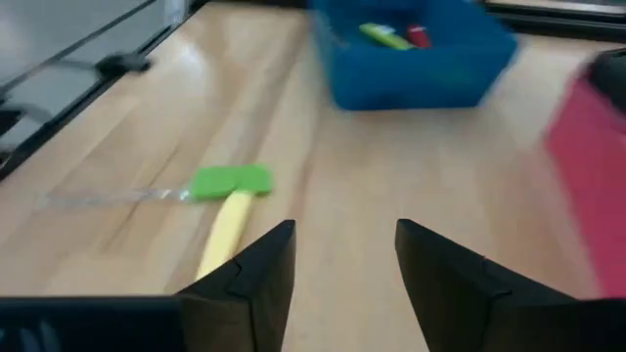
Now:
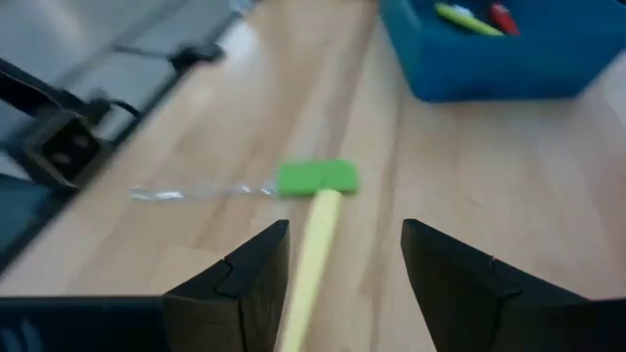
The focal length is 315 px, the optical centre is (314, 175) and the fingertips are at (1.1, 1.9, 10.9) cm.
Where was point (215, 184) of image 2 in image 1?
[128, 190]
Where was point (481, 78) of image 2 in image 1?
[392, 88]
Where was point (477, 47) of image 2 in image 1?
[389, 61]
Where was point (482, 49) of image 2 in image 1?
[393, 62]
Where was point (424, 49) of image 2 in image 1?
[338, 61]
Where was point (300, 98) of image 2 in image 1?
[225, 107]
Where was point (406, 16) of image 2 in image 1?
[327, 32]
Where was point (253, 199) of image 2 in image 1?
[165, 204]
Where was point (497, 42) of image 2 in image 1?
[406, 56]
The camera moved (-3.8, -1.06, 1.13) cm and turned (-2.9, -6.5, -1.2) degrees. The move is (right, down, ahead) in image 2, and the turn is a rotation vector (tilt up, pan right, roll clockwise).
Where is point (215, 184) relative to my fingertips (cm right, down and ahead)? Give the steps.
Match in image 1: (128, 190)
Lens distortion: small
With the camera's turn undone = (128, 190) rotated by (2.9, 6.5, 1.2) degrees = (173, 170)
Disparity in x = 173 − 215 = -42 px
Pixels from centre = 173 − 314 = -141 px
Depth = (focal length × move right − pixels from centre × move ahead) ÷ disparity = (315 × (-3.8) − (-141) × 1.13) ÷ (-42) = (-1197 − (-159.33)) ÷ (-42) = -1037.67 ÷ (-42) = 24.7 cm
Right of the camera = (x − centre x) × depth ÷ focal length = (215 − 314) × 24.7 ÷ 315 = -7.8 cm
Down from the camera = (y − centre y) × depth ÷ focal length = (184 − 175) × 24.7 ÷ 315 = 0.7 cm
Offset = (right, down, depth) − fingertips = (-7.8, 0.7, 24.7) − (1.1, 1.9, 10.9) = (-8.9, -1.2, 13.8) cm
Between the fingers? no
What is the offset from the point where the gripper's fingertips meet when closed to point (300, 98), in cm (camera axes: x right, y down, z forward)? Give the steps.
Match in image 1: (225, 107)
Lens distortion: small
With the camera's turn undone = (225, 107) rotated by (2.9, 6.5, 1.2) degrees = (263, 91)
Disparity in x = 263 − 300 = -37 px
Pixels from centre = 263 − 314 = -51 px
Depth = (focal length × move right − pixels from centre × move ahead) ÷ disparity = (315 × (-3.8) − (-51) × 1.13) ÷ (-37) = (-1197 − (-57.63)) ÷ (-37) = -1139.37 ÷ (-37) = 30.8 cm
Right of the camera = (x − centre x) × depth ÷ focal length = (300 − 314) × 30.8 ÷ 315 = -1.4 cm
Down from the camera = (y − centre y) × depth ÷ focal length = (98 − 175) × 30.8 ÷ 315 = -7.5 cm
Offset = (right, down, depth) − fingertips = (-1.4, -7.5, 30.8) − (1.1, 1.9, 10.9) = (-2.5, -9.4, 19.9) cm
Between the fingers? no
